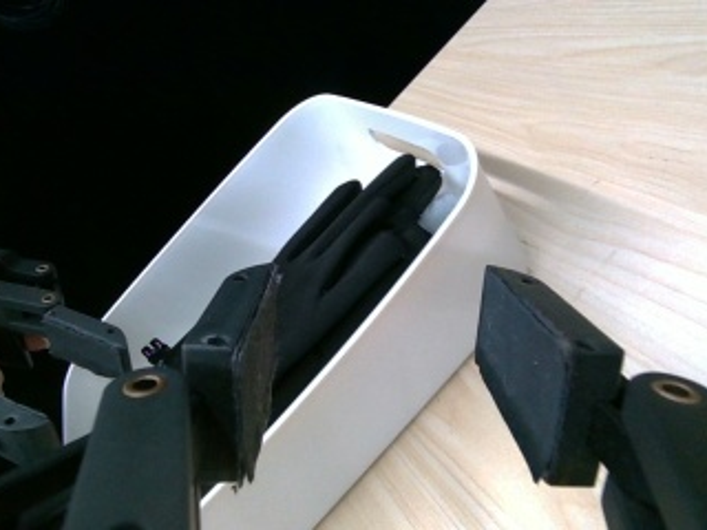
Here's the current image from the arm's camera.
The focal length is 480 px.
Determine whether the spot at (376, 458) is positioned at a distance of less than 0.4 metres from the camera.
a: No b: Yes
b: Yes
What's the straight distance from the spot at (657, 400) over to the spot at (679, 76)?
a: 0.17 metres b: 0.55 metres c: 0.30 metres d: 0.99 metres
c: 0.30 metres
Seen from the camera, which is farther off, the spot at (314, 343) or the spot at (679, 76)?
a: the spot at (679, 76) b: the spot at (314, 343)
a: the spot at (679, 76)
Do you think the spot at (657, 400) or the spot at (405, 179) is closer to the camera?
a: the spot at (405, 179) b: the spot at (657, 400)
b: the spot at (657, 400)
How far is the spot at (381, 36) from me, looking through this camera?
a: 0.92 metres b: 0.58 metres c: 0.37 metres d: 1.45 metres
a: 0.92 metres
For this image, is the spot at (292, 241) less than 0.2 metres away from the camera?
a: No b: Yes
a: No
